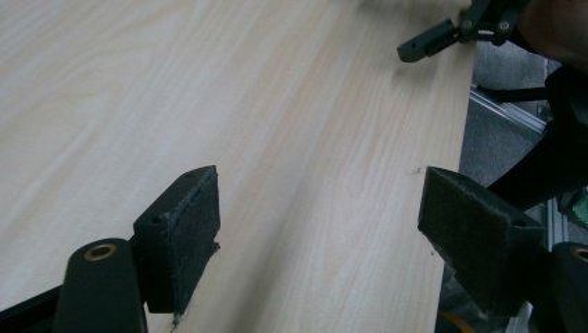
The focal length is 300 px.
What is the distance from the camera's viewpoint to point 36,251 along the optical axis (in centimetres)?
14.1

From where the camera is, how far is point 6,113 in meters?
0.162

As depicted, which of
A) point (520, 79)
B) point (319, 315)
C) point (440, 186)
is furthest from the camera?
point (520, 79)

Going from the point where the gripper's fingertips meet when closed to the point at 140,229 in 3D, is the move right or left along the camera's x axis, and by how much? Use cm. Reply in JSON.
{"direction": "left", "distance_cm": 4.3}

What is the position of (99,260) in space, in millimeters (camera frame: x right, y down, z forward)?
(-40, 19, 62)

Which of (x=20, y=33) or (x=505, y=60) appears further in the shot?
(x=505, y=60)

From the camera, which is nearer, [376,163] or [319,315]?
[319,315]

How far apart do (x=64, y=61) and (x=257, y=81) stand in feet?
0.388

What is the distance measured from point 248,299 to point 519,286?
0.122 metres

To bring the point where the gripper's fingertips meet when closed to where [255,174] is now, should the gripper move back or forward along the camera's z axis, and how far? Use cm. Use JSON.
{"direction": "forward", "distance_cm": 7.0}

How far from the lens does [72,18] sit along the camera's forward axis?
0.642 feet

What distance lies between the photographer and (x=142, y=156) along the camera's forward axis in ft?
0.561

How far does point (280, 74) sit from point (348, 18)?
0.099 metres

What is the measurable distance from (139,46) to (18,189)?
0.363 ft

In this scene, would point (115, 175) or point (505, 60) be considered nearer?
point (115, 175)

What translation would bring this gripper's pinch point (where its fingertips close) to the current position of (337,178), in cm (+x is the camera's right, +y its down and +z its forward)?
(1.9, 0.0, 8.4)

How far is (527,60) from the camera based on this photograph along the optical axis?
1587mm

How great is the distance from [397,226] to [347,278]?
49 millimetres

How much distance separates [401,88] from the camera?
248mm

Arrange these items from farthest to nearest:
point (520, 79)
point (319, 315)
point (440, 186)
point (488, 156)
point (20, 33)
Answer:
point (520, 79), point (488, 156), point (20, 33), point (319, 315), point (440, 186)

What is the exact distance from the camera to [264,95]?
0.688ft

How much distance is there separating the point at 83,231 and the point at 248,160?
0.093m

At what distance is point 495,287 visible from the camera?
0.229ft

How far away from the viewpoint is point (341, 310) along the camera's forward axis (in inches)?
6.49

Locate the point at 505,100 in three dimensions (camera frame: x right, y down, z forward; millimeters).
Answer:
(965, -303, 1364)

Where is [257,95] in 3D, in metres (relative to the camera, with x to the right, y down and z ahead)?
(-0.026, -0.050, 0.208)

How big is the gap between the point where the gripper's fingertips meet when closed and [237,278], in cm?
7.8
